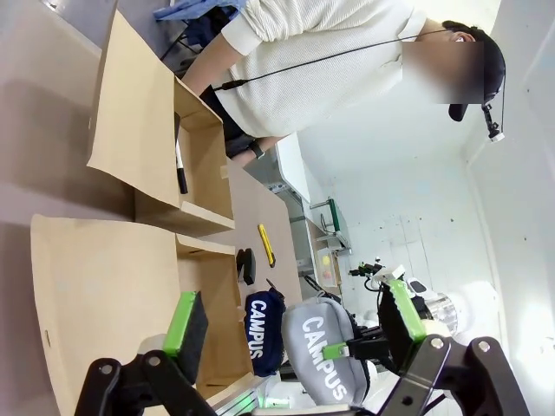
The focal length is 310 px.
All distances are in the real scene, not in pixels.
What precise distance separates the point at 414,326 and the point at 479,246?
3864 millimetres

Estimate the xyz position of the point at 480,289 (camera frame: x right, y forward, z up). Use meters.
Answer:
(0.374, 0.482, -0.142)

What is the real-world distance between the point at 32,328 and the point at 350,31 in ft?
2.82

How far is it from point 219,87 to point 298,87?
0.23 metres

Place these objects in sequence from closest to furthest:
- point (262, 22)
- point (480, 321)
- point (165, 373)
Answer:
point (165, 373)
point (480, 321)
point (262, 22)

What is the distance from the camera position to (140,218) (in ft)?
1.46

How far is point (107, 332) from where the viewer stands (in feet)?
0.84

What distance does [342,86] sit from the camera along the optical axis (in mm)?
806

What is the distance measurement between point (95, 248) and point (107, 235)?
0.02 m

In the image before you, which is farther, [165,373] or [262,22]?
[262,22]

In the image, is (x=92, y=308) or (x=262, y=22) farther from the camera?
(x=262, y=22)

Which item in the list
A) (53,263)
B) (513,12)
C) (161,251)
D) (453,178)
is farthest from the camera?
(453,178)

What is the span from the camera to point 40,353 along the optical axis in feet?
0.78

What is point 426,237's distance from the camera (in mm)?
3461

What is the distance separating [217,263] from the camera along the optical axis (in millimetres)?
579

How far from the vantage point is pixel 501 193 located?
2.62 m

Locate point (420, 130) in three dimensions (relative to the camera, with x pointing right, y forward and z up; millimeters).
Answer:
(1596, 3191, 920)

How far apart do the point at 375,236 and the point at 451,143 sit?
4.961 ft

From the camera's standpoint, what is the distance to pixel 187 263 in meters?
0.55

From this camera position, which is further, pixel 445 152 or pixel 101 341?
pixel 445 152

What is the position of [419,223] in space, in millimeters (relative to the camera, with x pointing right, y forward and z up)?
(1716, 3543, -128)

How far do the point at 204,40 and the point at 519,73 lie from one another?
8.236ft

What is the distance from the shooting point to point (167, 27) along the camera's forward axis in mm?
2065
